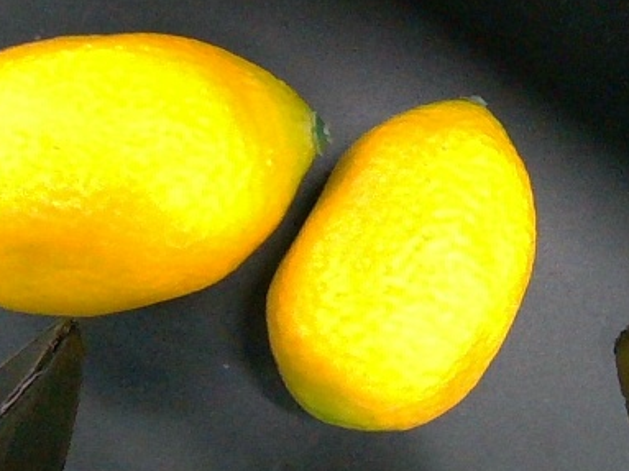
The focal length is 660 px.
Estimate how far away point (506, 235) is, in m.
0.13
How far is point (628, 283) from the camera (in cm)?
17.5
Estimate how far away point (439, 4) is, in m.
0.18
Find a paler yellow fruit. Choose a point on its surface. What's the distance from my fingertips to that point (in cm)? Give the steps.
Where the fingertips would meet: at (342, 345), depth ~ 10.0 cm
Paler yellow fruit: at (401, 279), depth ~ 12.6 cm
Forward = object depth - fingertip depth = 12.6 - 10.0 = 2.6 cm
Right of the fingertips ~ 1.3 cm
Down from the fingertips ~ -0.7 cm
Straight-line distance = sqrt(forward**2 + right**2 + down**2) = sqrt(2.6**2 + 1.3**2 + (-0.7)**2) = 3.0 cm
